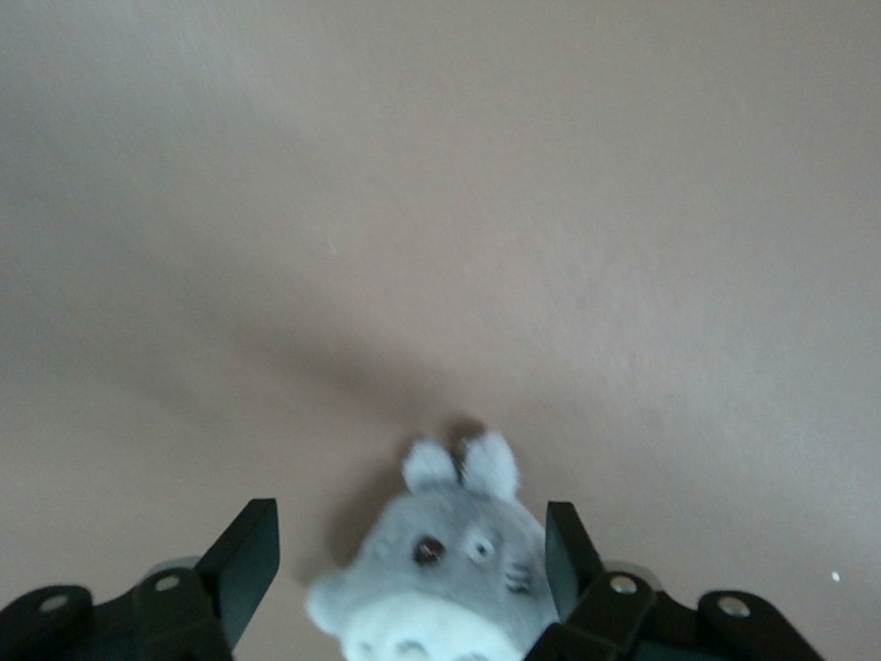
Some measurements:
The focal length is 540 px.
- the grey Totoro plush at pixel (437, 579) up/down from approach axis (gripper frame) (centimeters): down: 2
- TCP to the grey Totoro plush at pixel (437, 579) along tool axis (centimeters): 1
